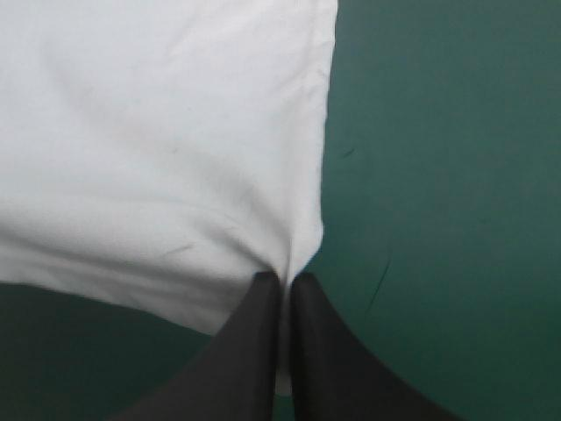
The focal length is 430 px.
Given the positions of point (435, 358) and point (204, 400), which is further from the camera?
point (435, 358)

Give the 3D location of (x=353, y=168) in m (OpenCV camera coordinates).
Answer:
(0.042, -0.012, 0.244)

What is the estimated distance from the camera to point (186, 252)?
0.678 feet

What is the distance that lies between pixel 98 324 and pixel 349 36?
0.211 meters

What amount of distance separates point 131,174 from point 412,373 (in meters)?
0.196

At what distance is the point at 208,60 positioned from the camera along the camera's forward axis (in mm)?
232

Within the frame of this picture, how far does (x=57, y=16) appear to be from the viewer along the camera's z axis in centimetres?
22.6

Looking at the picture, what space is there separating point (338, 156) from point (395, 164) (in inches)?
1.28

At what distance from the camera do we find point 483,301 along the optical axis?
0.254 m

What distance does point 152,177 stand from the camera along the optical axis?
225mm

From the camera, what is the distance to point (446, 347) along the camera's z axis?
0.255 m

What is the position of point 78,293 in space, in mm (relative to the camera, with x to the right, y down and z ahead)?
(-110, 56, 238)

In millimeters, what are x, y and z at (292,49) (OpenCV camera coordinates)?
(7, -76, 234)

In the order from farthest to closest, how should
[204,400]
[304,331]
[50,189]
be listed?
[50,189], [304,331], [204,400]

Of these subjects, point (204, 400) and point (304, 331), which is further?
point (304, 331)

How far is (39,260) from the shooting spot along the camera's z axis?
0.230 metres

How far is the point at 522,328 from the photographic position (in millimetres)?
255

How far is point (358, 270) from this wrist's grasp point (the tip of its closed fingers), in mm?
136

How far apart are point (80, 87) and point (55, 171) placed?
46mm

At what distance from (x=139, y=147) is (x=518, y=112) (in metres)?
0.208

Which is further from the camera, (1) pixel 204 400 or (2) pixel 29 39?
(2) pixel 29 39

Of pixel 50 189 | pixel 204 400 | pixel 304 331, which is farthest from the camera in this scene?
pixel 50 189

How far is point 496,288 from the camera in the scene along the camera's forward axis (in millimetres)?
253

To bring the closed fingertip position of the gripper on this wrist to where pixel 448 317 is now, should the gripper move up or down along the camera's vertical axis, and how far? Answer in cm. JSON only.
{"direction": "down", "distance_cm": 4.2}

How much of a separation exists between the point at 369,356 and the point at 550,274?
22.4 centimetres

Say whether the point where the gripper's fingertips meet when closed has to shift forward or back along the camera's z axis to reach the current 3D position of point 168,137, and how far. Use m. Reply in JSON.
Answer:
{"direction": "forward", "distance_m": 0.105}

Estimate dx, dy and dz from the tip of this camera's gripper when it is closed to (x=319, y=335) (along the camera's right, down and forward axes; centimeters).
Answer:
(0.6, -0.3, -3.7)
